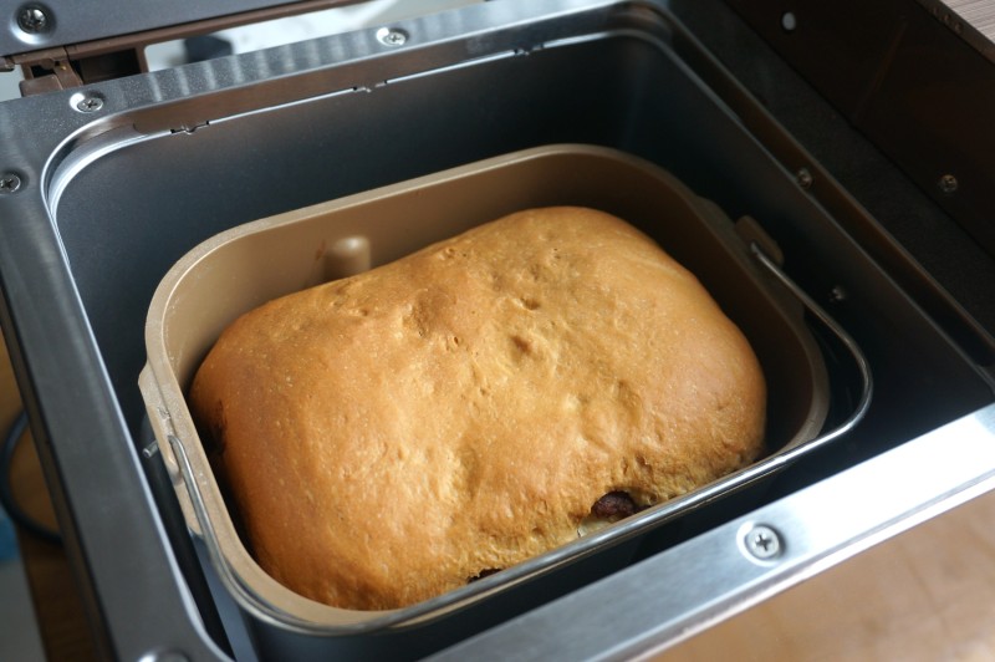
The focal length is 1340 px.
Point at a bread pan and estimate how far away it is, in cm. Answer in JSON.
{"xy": [408, 229], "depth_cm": 43.7}
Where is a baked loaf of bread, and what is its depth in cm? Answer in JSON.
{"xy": [474, 407], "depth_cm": 38.0}
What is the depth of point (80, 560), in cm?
31.9
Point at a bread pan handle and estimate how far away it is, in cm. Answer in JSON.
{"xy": [840, 336], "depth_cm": 38.2}
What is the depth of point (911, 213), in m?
0.395
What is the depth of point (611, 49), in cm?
45.5
